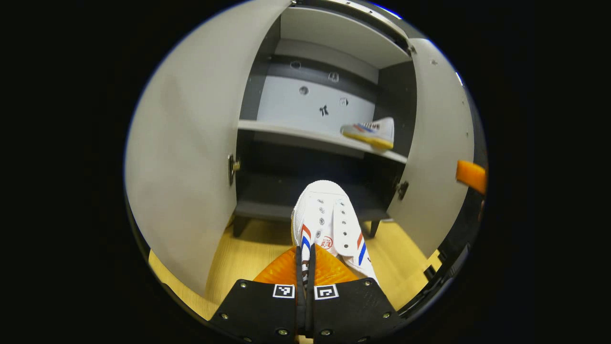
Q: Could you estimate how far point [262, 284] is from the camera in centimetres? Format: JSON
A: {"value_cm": 5.7}
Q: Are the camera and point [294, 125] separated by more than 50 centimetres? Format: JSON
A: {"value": false}
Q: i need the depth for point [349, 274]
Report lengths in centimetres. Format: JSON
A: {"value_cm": 7.6}
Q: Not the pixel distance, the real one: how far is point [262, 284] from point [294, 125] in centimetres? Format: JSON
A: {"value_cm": 30.5}
